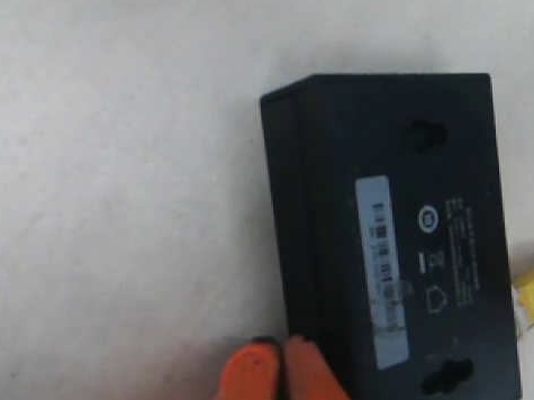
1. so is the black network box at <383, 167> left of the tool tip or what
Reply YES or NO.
NO
